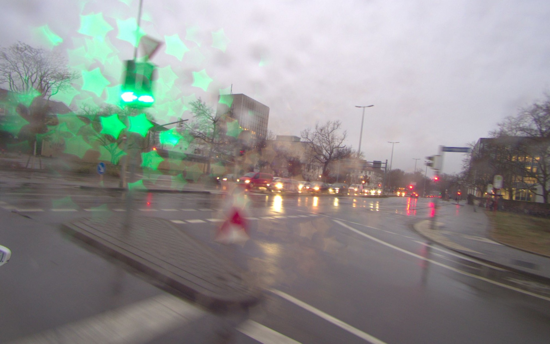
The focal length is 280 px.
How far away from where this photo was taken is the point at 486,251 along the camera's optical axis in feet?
30.0

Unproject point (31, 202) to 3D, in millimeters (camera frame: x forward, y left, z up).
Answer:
(7764, 6720, -600)

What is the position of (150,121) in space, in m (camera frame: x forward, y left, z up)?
(5.89, 2.61, 1.16)

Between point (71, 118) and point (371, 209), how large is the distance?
40.6 m

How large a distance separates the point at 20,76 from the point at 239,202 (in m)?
58.6

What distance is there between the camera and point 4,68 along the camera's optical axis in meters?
42.4

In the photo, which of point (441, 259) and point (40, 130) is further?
point (40, 130)

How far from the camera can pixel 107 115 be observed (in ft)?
101

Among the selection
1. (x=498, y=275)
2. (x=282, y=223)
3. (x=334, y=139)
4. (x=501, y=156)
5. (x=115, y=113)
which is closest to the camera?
(x=498, y=275)

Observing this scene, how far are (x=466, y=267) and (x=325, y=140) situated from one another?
7055 cm

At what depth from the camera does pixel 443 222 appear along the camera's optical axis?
14594 mm

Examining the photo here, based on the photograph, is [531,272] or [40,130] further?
[40,130]

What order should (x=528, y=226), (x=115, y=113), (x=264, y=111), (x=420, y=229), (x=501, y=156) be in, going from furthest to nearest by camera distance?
(x=501, y=156) → (x=115, y=113) → (x=528, y=226) → (x=420, y=229) → (x=264, y=111)

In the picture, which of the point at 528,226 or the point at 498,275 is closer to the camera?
the point at 498,275

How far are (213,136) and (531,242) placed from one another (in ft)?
135

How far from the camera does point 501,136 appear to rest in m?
54.3

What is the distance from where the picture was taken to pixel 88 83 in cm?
534

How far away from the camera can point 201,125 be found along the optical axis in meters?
46.0

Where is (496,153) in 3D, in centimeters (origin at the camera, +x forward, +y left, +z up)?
(5250, -4096, 468)

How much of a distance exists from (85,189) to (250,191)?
12.3 meters

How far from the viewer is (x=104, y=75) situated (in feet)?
17.8

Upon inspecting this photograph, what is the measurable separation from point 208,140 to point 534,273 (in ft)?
137

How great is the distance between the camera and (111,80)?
18.1ft
